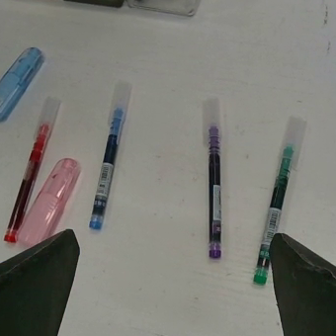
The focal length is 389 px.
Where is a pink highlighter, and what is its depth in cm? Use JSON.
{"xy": [52, 201], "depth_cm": 33.2}
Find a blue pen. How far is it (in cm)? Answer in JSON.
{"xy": [107, 168], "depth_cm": 33.8}
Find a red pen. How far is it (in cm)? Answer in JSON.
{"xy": [31, 179], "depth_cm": 35.2}
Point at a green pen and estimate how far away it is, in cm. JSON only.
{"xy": [277, 203], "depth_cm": 30.6}
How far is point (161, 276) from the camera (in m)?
0.31
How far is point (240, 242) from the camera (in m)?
0.31
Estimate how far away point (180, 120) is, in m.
0.35
